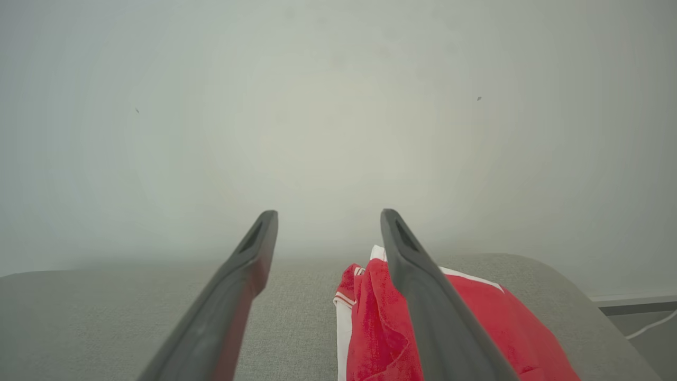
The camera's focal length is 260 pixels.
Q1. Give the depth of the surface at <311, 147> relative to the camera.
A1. 0.417 metres

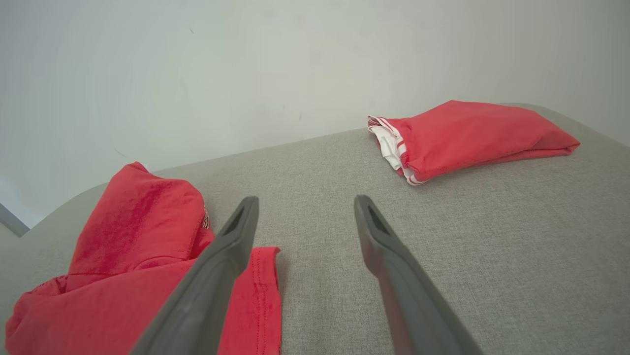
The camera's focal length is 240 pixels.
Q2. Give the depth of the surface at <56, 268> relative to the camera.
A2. 0.268 metres

